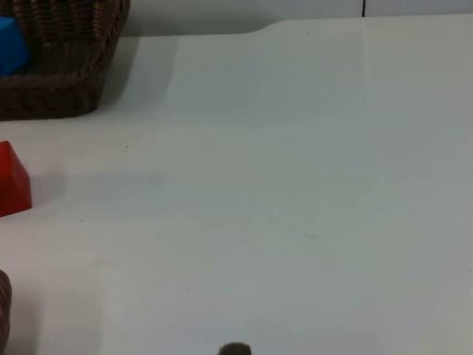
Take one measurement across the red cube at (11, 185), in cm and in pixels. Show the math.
Actual span: about 6.6 cm
Opposite edges: (11, 144), (11, 213)
Span in pixels = 213 - 144 = 69 px
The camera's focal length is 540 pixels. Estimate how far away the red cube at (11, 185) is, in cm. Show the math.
Depth = focal length * actual span / span in pixels = 540 * 6.6 / 69 = 51.7 cm
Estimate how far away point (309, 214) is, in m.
0.51
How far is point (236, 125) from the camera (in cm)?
60.1
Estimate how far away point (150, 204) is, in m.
0.53
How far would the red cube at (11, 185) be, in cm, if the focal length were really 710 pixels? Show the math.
Depth = focal length * actual span / span in pixels = 710 * 6.6 / 69 = 67.9 cm
